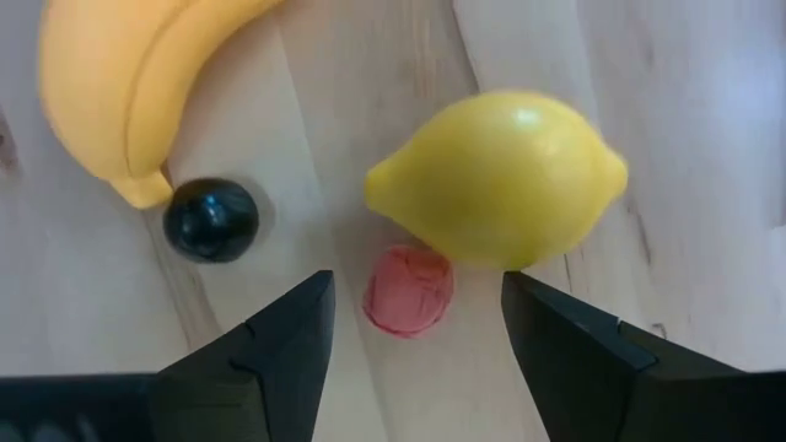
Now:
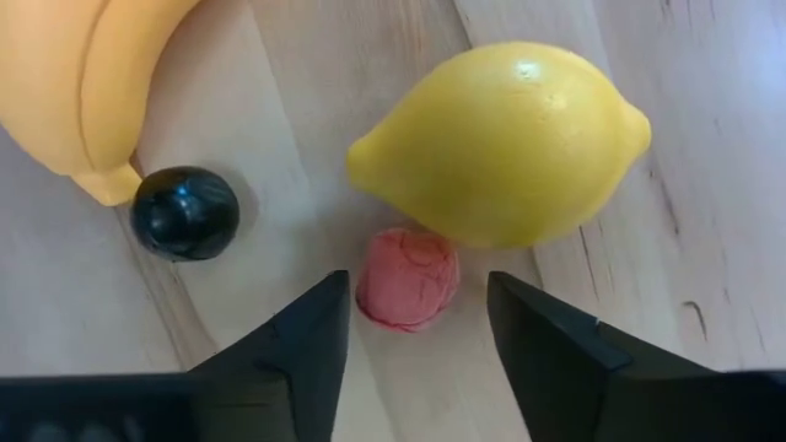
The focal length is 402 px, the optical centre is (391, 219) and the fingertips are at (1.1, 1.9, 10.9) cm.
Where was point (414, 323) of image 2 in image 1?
[414, 331]
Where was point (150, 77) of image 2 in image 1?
[186, 96]
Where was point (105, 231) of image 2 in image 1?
[132, 229]
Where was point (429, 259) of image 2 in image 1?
[430, 275]
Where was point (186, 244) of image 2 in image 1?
[211, 248]
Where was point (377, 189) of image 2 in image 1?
[390, 211]
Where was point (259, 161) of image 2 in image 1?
[279, 175]
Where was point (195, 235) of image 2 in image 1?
[220, 240]
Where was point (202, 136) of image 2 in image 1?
[227, 149]
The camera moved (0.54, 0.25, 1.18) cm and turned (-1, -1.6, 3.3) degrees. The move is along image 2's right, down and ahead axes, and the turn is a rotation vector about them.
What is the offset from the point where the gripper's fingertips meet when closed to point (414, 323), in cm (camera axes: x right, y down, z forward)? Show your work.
Same point in image 1: (414, 331)
Lens distortion: small
Corrected for the turn = (414, 331) rotated by (1, 1.6, -3.3) degrees = (431, 322)
Disparity in x = 431 - 414 = 17 px
Pixels from centre = 431 - 391 = 40 px
Depth = (focal length * move right - pixels from centre * move ahead) / disparity = (402 * 0.54 - 40 * 1.18) / 17 = (217.08 - 47.2) / 17 = 169.88 / 17 = 10.0 cm
Right of the camera = (x - centre x) * depth / focal length = (414 - 391) * 10.0 / 402 = 0.6 cm
Down from the camera = (y - centre y) * depth / focal length = (323 - 219) * 10.0 / 402 = 2.6 cm
Offset = (right, down, depth) - fingertips = (0.6, 2.6, 10.0) - (1.1, 1.9, 10.9) = (-0.5, 0.7, -0.9) cm
Between the fingers? yes
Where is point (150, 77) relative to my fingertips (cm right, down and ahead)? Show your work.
Same point in image 1: (186, 96)
Lens distortion: small
Corrected for the turn = (186, 96) rotated by (1, 1.6, -3.3) degrees = (192, 102)
Disparity in x = 192 - 150 = 42 px
Pixels from centre = 192 - 391 = -199 px
Depth = (focal length * move right - pixels from centre * move ahead) / disparity = (402 * 0.54 - (-199) * 1.18) / 42 = (217.08 - (-234.82)) / 42 = 451.9 / 42 = 10.8 cm
Right of the camera = (x - centre x) * depth / focal length = (150 - 391) * 10.8 / 402 = -6.5 cm
Down from the camera = (y - centre y) * depth / focal length = (77 - 219) * 10.8 / 402 = -3.8 cm
Offset = (right, down, depth) - fingertips = (-6.5, -3.8, 10.8) - (1.1, 1.9, 10.9) = (-7.6, -5.7, -0.1) cm
Between the fingers? no
